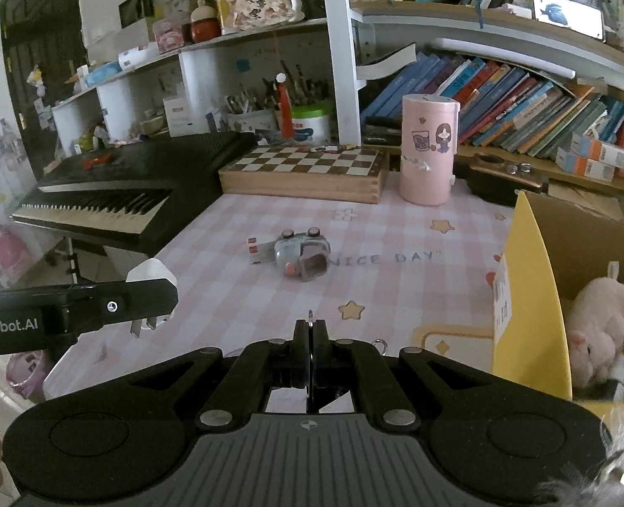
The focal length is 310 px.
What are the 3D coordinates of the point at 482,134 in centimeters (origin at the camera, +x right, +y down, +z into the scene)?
(36.3, -25.3, 55.8)

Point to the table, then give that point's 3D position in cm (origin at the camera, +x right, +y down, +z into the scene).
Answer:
[402,243], at (11.8, -1.3, 39.5)

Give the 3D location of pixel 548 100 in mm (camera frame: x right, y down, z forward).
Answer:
(493, -317, 448)

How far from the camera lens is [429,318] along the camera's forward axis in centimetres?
29.2

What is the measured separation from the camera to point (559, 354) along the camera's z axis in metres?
0.114

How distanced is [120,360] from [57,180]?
35.92 inches

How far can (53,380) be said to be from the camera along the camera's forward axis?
24.5cm

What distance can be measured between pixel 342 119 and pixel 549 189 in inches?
17.30

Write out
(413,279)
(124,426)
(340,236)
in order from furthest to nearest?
(340,236) > (413,279) > (124,426)

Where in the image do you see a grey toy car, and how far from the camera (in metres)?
[302,253], 0.339 metres

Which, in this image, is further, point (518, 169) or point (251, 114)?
point (251, 114)

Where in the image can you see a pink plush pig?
[600, 330]

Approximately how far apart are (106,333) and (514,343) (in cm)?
41.5

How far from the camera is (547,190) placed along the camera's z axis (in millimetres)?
462

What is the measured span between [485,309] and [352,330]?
144 millimetres

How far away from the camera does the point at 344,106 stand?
544 mm

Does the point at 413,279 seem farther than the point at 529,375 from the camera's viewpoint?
Yes

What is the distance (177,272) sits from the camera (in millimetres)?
389

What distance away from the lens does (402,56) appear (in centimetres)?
48.5

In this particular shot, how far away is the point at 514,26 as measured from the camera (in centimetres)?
37.1
